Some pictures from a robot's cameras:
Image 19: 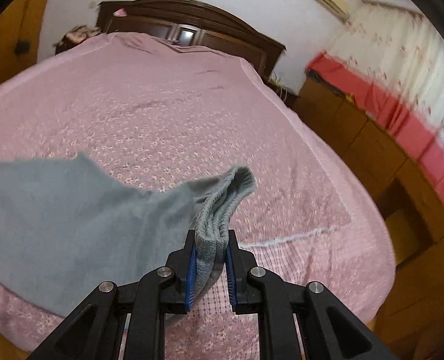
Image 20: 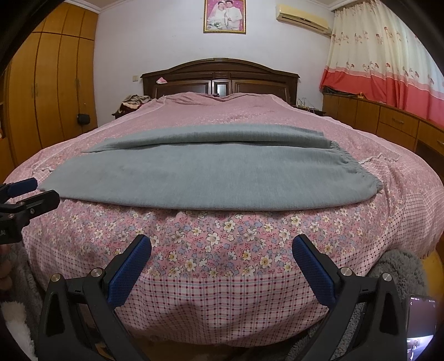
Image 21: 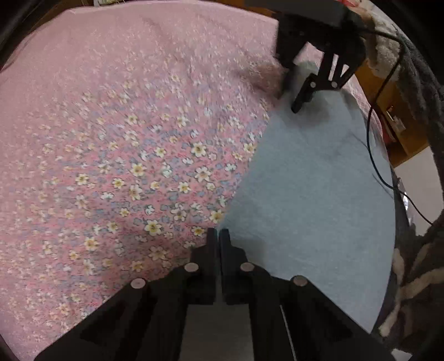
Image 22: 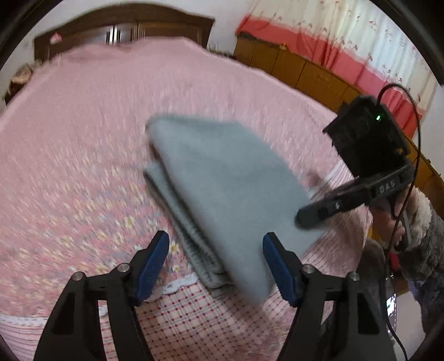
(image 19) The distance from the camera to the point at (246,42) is one hundred seventy-two centimetres.
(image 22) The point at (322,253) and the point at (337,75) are one hundred seventy-four centimetres apart.
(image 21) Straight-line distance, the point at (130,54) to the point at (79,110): twelve centimetres.
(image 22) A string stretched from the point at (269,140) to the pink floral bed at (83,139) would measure thirty centimetres.
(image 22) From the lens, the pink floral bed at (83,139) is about nineteen centimetres away.
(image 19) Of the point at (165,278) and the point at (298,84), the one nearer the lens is the point at (165,278).
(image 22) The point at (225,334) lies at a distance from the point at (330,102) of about one hundred eighty-one centimetres.
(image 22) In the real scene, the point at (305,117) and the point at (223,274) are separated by forty-nine centimetres, point to point.
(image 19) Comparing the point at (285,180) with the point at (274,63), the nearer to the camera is the point at (285,180).
